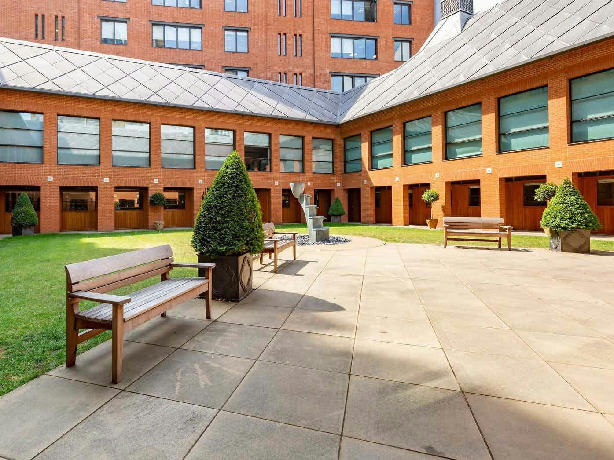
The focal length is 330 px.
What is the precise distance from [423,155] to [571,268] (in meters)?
14.1

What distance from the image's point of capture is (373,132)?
23.2 metres

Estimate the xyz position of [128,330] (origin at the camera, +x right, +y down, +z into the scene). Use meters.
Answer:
(-1.53, 0.85, 2.75)

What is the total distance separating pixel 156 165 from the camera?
19806mm

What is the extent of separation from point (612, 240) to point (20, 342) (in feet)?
56.4

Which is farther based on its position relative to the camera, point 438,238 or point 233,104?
point 233,104

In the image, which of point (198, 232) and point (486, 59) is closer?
point (198, 232)

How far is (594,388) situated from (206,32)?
107 feet

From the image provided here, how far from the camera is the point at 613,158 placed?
1371 centimetres

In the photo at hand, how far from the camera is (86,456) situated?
183 cm

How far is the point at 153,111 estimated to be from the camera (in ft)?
64.5

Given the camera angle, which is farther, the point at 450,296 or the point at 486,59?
the point at 486,59

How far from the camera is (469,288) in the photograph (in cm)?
573

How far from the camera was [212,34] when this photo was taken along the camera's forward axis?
2751 centimetres

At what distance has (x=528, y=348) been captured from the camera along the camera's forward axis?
132 inches

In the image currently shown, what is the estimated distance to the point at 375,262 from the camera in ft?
26.9

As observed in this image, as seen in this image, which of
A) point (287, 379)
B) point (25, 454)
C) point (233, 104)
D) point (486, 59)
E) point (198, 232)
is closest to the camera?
point (25, 454)

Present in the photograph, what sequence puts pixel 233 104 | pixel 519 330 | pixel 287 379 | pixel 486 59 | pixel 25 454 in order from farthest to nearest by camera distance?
pixel 233 104 > pixel 486 59 > pixel 519 330 > pixel 287 379 > pixel 25 454

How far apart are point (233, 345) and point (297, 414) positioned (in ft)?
4.20

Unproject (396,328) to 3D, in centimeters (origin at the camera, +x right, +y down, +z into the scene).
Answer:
(102, 113, 388)

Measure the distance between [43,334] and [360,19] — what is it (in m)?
35.6

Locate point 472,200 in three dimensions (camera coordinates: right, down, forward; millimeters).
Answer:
(9825, -1767, 20261)

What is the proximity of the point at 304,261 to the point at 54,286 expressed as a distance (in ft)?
16.7
